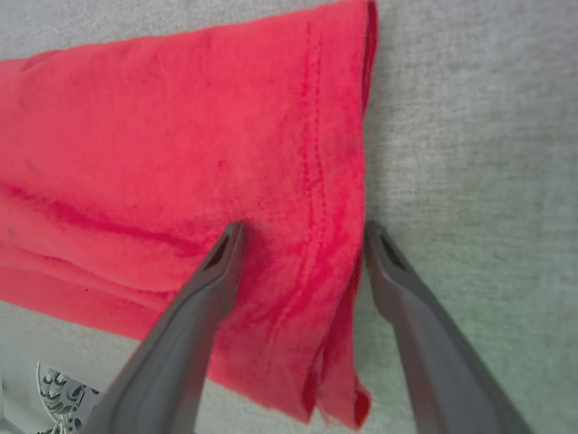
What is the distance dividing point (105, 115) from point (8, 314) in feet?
0.629

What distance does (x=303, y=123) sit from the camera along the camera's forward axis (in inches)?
3.58

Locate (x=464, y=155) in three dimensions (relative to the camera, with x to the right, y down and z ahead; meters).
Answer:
(0.049, -0.017, 0.079)

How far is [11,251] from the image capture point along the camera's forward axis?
0.162m

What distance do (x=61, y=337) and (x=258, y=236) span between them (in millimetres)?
168

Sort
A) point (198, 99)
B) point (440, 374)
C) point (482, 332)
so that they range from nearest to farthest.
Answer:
point (440, 374) → point (482, 332) → point (198, 99)

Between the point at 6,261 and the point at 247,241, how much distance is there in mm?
157

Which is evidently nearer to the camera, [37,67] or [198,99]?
[198,99]

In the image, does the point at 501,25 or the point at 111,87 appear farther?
the point at 111,87

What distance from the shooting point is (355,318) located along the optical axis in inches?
4.04

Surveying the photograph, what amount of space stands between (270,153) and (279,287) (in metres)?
0.047

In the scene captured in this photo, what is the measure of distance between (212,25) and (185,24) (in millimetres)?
13

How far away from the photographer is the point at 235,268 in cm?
9.1

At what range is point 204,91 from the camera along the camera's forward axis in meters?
0.104

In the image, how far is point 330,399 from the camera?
0.101 m

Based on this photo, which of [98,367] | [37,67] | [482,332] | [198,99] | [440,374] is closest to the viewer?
[440,374]

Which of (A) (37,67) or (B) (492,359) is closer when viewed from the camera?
(B) (492,359)

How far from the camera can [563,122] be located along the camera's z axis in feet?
0.225

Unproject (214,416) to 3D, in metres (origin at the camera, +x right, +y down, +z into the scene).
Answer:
(-0.035, 0.095, 0.140)

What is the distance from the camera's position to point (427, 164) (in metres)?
0.083

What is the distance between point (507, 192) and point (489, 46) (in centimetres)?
3.9

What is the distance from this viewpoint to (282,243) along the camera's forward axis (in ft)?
0.340

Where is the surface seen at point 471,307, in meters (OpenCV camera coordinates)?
(0.054, 0.027, 0.084)
